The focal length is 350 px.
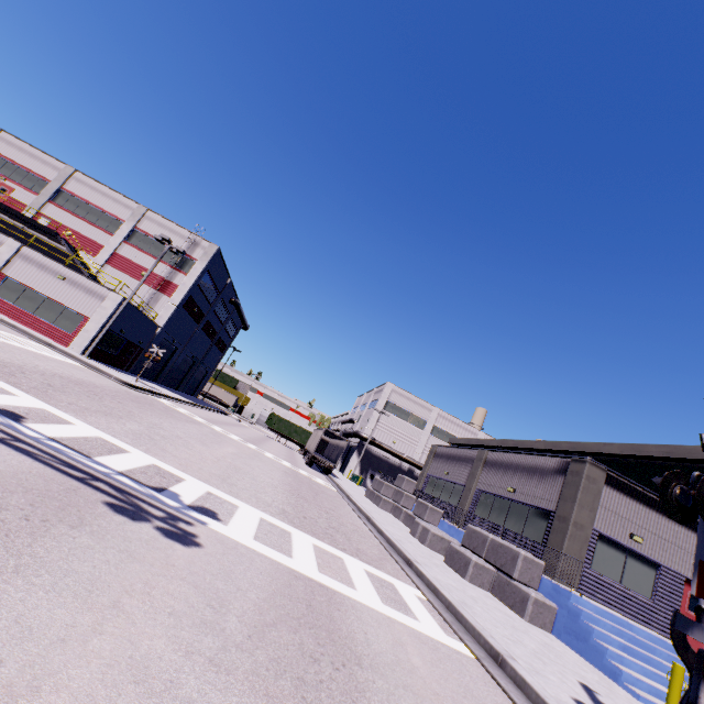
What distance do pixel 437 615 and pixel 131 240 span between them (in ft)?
132

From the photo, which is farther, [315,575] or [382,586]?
[382,586]

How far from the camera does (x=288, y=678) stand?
340 cm

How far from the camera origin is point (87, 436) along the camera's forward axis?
25.5 ft

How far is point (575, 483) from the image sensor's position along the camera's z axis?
586 inches

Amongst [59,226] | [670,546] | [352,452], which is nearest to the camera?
[670,546]

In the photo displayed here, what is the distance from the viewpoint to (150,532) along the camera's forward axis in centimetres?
486

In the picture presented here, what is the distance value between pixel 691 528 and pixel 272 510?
18.1 meters

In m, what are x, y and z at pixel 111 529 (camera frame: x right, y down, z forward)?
(-3.02, 2.24, 4.43)

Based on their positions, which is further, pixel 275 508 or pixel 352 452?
pixel 352 452

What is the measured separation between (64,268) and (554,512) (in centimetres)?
3423

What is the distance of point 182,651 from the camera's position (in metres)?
3.04

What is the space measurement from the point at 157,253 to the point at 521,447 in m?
39.6

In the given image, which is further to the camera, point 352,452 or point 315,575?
point 352,452

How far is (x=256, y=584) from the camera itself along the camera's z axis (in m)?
4.96

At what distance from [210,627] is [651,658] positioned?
13.3 metres

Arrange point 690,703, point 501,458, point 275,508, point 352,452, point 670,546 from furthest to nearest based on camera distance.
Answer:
point 352,452
point 501,458
point 670,546
point 275,508
point 690,703

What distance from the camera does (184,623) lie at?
11.2ft

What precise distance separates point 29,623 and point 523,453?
20604 millimetres

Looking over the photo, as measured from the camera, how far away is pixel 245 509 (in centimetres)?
839

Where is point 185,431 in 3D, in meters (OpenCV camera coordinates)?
(-7.50, 3.59, 15.85)

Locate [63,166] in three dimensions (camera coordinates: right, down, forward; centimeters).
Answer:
(-2907, -1866, 3544)

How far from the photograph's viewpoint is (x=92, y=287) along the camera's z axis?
84.6ft
